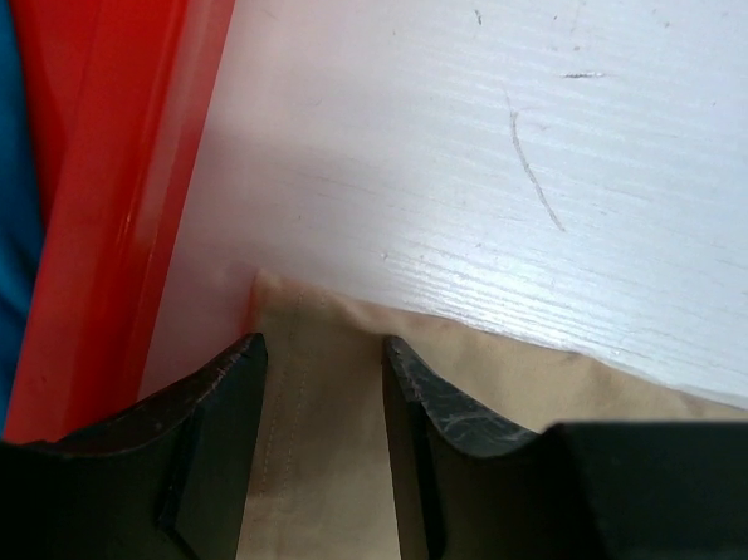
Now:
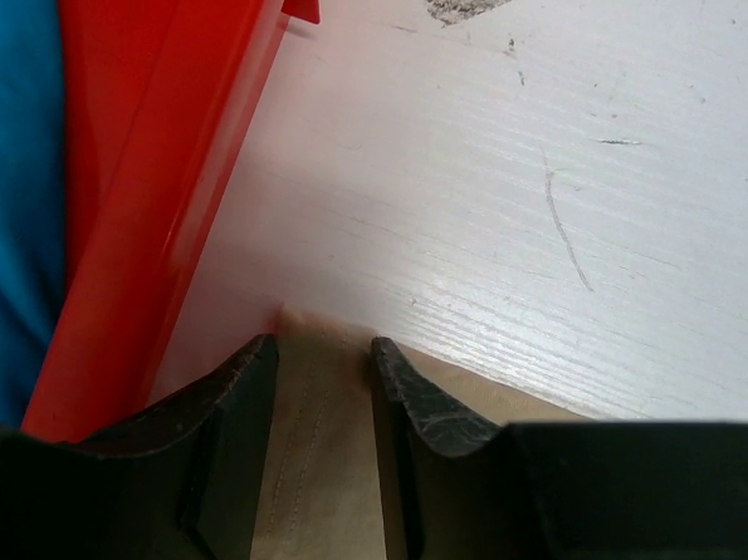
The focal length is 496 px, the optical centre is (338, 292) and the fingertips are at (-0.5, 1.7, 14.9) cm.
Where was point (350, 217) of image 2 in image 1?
[315, 177]
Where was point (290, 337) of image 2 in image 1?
[267, 300]
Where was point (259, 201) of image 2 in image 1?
[225, 167]
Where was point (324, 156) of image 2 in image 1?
[285, 115]
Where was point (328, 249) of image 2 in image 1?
[297, 210]
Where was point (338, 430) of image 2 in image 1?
[324, 388]
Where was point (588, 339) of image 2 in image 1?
[563, 279]
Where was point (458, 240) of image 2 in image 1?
[425, 190]
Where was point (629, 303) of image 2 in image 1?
[602, 240]
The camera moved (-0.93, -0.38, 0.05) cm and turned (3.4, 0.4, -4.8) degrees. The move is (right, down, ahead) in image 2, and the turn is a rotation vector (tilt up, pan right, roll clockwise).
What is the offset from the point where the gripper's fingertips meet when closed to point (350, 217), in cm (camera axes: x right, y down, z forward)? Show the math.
Same point in image 1: (315, 177)
Lens distortion: small
Without the rotation = (315, 177) rotated by (-3.4, -0.4, 4.8) degrees = (320, 206)
Shift in x = 320 - 350 = -30 px
Pixels from centre = 320 - 338 = -18 px
Depth = (focal length · move right - pixels from centre · move ahead) / shift = (496 · (-0.93) - (-18) · 0.05) / (-30) = (-461.28 - (-0.9)) / (-30) = -460.38 / (-30) = 15.3 cm
Right of the camera = (x - centre x) · depth / focal length = (350 - 338) · 15.3 / 496 = 0.4 cm
Down from the camera = (y - centre y) · depth / focal length = (217 - 292) · 15.3 / 496 = -2.3 cm
From the fingertips = (right, down, depth) - fingertips = (0.4, -2.3, 15.3) - (-0.5, 1.7, 14.9) = (0.9, -4.0, 0.4) cm
Between the fingers? no
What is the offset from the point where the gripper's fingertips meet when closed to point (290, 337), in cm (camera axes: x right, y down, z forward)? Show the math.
Same point in image 1: (267, 300)
Lens distortion: small
Without the rotation = (267, 300) rotated by (-3.4, -0.4, 4.8) degrees = (262, 323)
Shift in x = 262 - 290 = -28 px
Pixels from centre = 262 - 338 = -76 px
Depth = (focal length · move right - pixels from centre · move ahead) / shift = (496 · (-0.93) - (-76) · 0.05) / (-28) = (-461.28 - (-3.8)) / (-28) = -457.48 / (-28) = 16.3 cm
Right of the camera = (x - centre x) · depth / focal length = (290 - 338) · 16.3 / 496 = -1.6 cm
Down from the camera = (y - centre y) · depth / focal length = (337 - 292) · 16.3 / 496 = 1.5 cm
From the fingertips = (right, down, depth) - fingertips = (-1.6, 1.5, 16.3) - (-0.5, 1.7, 14.9) = (-1.1, -0.2, 1.4) cm
Between the fingers? maybe
